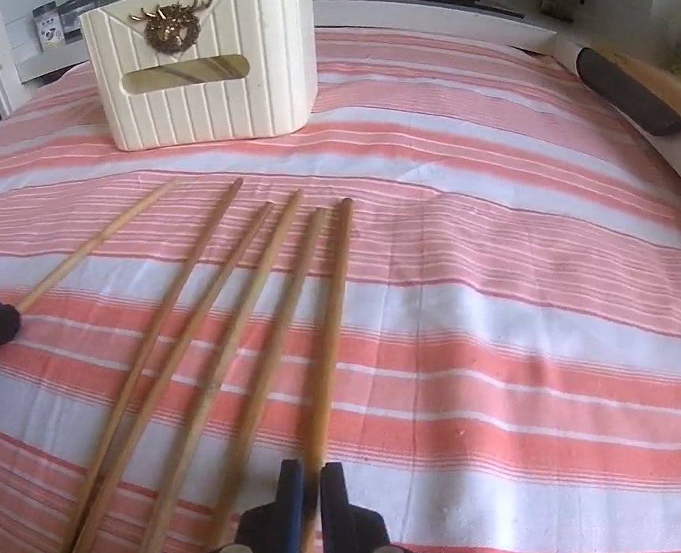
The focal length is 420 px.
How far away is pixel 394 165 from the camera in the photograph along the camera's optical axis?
0.847 ft

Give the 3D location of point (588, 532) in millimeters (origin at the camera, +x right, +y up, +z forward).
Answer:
(88, -81, 105)

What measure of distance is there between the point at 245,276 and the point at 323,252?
3.8 cm

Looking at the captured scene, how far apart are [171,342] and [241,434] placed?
0.175ft

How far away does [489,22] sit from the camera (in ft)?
1.873

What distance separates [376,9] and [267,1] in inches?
17.94

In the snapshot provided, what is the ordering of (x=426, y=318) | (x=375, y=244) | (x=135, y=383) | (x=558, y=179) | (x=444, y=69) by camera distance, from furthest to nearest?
(x=444, y=69) → (x=558, y=179) → (x=375, y=244) → (x=426, y=318) → (x=135, y=383)

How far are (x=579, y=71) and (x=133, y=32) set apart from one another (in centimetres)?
54.3

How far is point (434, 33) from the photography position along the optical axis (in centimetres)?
59.6

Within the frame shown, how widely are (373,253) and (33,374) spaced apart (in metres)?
0.167

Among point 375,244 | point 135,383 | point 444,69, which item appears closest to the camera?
point 135,383

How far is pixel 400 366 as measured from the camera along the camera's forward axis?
0.509 ft

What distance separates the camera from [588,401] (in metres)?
0.142

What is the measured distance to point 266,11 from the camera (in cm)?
22.8

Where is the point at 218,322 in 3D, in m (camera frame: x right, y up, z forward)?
(-0.051, -0.018, 0.169)

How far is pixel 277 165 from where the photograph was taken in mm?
261

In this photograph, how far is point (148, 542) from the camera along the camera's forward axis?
102 mm

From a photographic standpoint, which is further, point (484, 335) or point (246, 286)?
point (246, 286)

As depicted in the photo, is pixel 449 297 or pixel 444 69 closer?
pixel 449 297

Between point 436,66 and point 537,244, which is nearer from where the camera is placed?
point 537,244

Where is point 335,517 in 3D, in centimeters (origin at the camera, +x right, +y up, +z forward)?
(-0.1, -5.3, 8.2)

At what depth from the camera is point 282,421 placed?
0.138 meters

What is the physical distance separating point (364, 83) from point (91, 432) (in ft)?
1.193
